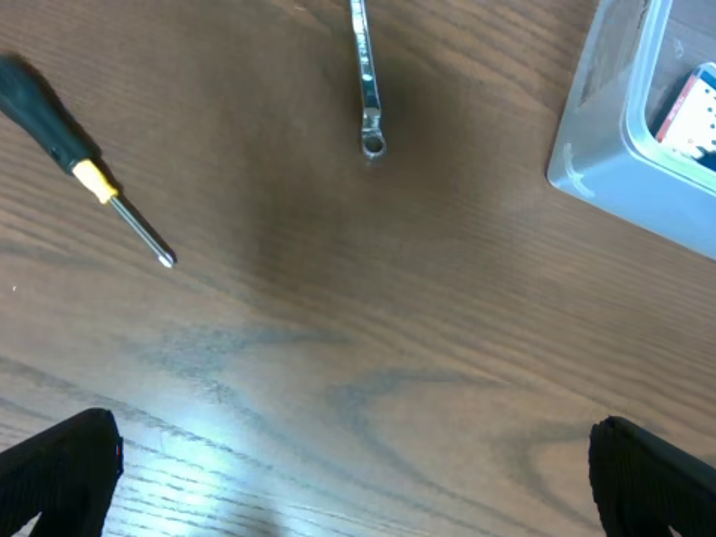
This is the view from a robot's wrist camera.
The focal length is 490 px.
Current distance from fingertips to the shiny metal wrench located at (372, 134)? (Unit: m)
0.234 meters

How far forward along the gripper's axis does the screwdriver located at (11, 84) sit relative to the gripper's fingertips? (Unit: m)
0.202 meters

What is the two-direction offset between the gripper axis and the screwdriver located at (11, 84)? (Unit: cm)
Left by 18.4 centimeters, up by 4.8 centimeters

